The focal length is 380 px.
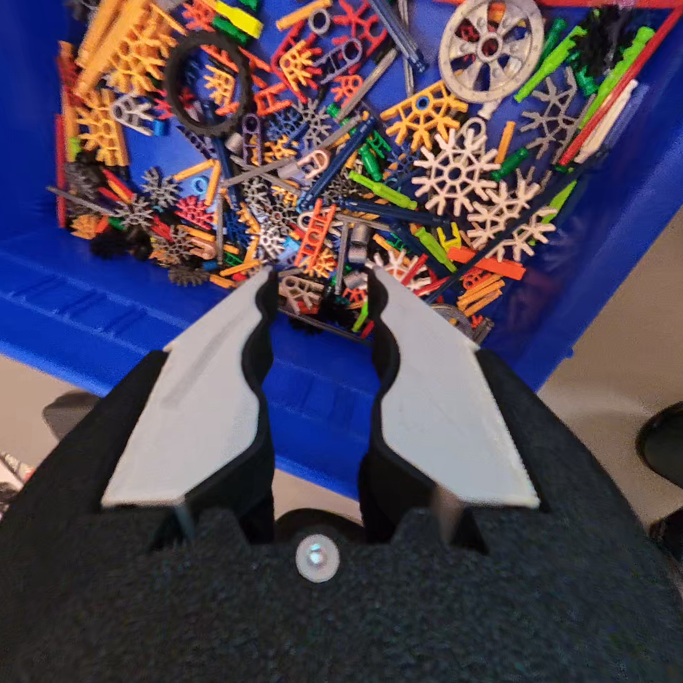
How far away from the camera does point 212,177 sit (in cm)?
19.8

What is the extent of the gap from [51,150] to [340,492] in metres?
0.234

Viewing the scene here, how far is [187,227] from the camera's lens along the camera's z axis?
21.2cm

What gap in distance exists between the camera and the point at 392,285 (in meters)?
0.119

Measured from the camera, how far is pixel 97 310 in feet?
0.603

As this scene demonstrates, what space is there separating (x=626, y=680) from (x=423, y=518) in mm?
26

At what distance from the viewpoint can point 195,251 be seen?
8.49 inches

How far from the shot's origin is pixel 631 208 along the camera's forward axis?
5.40 inches

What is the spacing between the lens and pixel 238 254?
0.220 m

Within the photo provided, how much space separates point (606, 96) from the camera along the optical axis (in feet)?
0.499

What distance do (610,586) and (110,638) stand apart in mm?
64

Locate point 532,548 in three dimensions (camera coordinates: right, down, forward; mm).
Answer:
(27, 29, 60)

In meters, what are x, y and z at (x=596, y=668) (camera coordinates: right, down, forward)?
(0.027, 0.035, 0.046)

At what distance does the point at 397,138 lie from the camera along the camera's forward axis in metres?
0.170

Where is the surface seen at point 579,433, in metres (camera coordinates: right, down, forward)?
(0.145, 0.054, 0.249)

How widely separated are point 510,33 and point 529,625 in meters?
0.194
